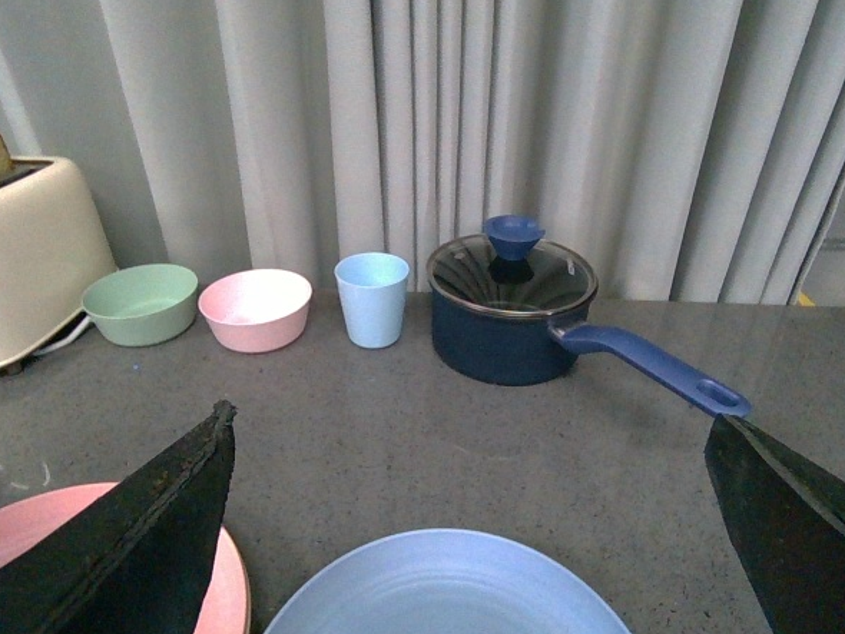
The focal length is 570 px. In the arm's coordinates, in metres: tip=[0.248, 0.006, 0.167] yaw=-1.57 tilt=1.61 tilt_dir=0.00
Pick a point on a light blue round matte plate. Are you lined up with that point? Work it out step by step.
Light blue round matte plate: pixel (450, 587)
Going straight down, the gripper lands: below the image
Gap right in the image ≈ 0.003 m
Gap up in the image ≈ 0.156 m
Image right, in the arm's axes = (cos(yaw), sin(yaw)) = (cos(-1.57), sin(-1.57)) = (0.001, -1.000)
Image up, in the arm's axes = (-sin(yaw), cos(yaw)) = (1.000, 0.001)
Move = gap right × image right + gap up × image up = 0.003 × (0.001, -1.000) + 0.156 × (1.000, 0.001) = (0.156, -0.003) m
Goal = tip + move = (0.248, 0.006) + (0.156, -0.003) = (0.404, 0.003) m
Distance to move = √(0.156² + (-0.003)²) = 0.156 m
Lined up (within 0.02 m)? 0.156 ≥ 0.02, so no
